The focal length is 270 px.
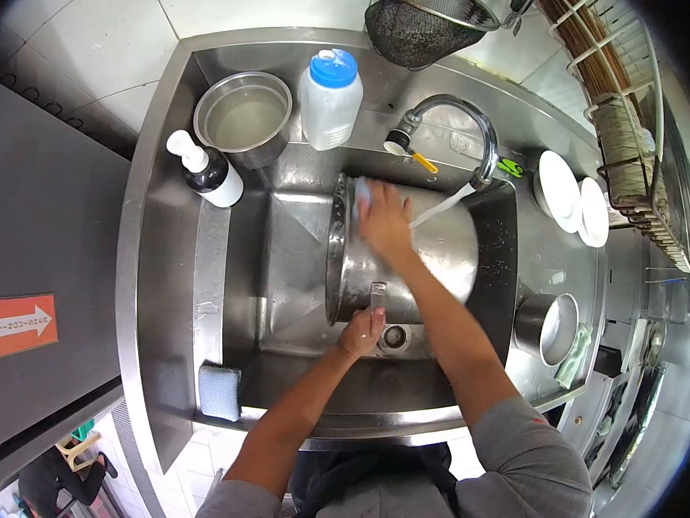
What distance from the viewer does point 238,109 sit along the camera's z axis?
15.66 inches

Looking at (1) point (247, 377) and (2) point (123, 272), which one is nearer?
(2) point (123, 272)

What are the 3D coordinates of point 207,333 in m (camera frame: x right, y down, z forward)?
(-0.246, 0.134, 0.419)

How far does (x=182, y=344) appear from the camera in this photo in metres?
0.386

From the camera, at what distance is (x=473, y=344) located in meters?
0.320

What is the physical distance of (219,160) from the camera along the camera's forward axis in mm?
319

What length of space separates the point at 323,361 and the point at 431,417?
0.911m

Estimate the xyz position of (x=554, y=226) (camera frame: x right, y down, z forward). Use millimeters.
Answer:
(553, -92, 530)

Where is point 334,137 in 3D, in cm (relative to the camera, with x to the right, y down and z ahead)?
(-1.5, -20.5, 41.5)

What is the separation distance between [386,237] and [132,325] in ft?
1.311

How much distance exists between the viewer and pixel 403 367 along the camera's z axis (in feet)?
2.626

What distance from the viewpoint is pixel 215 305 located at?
425 millimetres

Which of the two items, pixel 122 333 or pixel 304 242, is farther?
pixel 304 242

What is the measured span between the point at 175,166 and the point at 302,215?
1.672 feet

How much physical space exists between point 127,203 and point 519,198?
73.6 centimetres

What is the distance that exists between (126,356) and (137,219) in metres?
0.179

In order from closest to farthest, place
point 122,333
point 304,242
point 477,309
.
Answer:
1. point 122,333
2. point 477,309
3. point 304,242

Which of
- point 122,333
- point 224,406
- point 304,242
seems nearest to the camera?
point 122,333

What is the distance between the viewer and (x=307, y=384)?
39.6cm

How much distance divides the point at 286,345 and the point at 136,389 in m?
0.558

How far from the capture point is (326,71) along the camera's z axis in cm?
26.7

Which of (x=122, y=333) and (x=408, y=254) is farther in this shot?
(x=408, y=254)

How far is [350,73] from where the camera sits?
0.274m
